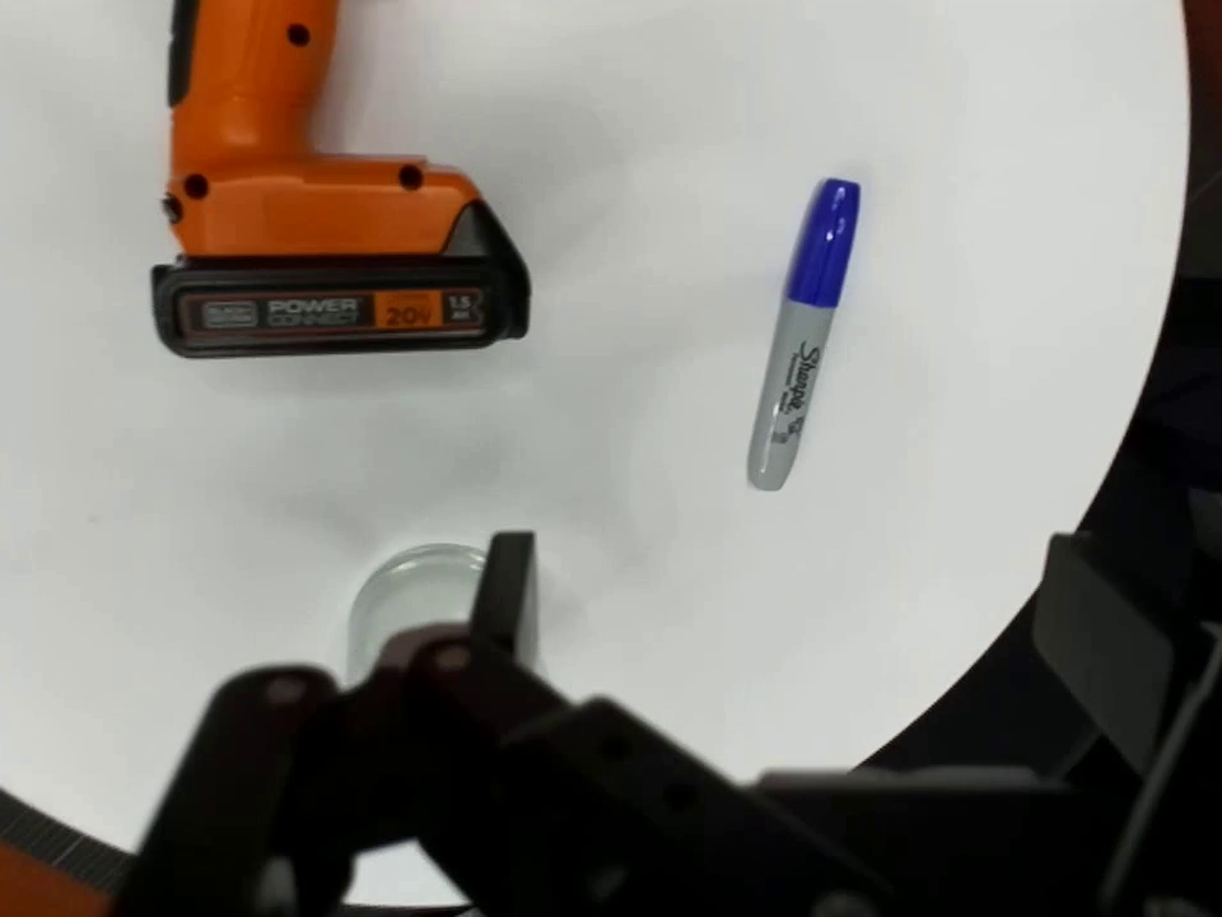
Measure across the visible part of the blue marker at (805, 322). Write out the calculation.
True size ≈ 13.4 cm
Endpoints: (761, 488), (843, 181)
Apparent size = √((843 - 761)² + (488 - 181)²) = 318 px
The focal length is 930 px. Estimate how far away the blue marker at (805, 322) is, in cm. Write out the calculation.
Distance = focal length · true size / apparent size = 930 · 13.4 / 318 = 39.2 cm
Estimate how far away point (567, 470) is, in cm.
40.2
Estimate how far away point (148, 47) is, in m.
0.307
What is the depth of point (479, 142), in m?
0.344
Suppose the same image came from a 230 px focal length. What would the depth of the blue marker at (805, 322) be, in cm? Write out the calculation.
Distance = focal length · true size / apparent size = 230 · 13.4 / 318 = 9.7 cm
